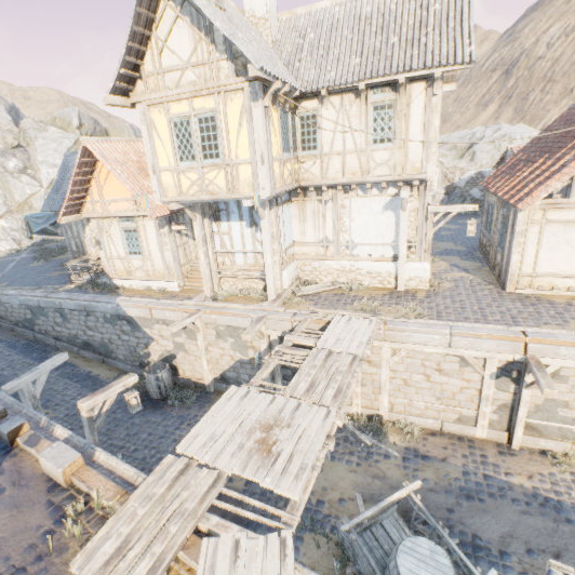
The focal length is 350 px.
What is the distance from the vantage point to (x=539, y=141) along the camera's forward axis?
1483 cm

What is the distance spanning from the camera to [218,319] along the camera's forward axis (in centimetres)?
1219

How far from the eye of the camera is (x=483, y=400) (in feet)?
33.3

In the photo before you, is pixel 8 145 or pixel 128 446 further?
pixel 8 145

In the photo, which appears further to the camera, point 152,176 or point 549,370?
point 152,176

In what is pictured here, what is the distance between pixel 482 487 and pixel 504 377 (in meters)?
2.91

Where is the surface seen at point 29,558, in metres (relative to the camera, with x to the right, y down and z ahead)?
(-3.69, 3.87, 4.77)

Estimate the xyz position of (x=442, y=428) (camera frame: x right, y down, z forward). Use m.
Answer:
(4.73, 4.34, 10.89)

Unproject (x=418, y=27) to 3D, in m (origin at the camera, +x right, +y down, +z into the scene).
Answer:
(3.99, -7.96, 10.78)

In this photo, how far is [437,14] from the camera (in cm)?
1067

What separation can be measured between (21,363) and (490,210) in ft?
70.2

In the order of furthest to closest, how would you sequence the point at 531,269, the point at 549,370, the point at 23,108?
the point at 23,108
the point at 531,269
the point at 549,370

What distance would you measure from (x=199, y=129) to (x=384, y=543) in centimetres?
1121

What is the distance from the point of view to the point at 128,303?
44.4 ft

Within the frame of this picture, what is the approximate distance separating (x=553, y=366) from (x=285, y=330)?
287 inches

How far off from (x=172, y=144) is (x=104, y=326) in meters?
8.51

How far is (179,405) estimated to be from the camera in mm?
12744

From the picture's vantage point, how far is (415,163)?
37.5ft

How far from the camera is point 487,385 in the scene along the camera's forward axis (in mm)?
9944

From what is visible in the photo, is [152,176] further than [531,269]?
No

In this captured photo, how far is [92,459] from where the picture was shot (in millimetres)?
6363

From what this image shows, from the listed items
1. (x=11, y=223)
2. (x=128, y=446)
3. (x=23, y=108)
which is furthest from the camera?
(x=23, y=108)

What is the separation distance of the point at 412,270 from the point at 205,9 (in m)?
10.2
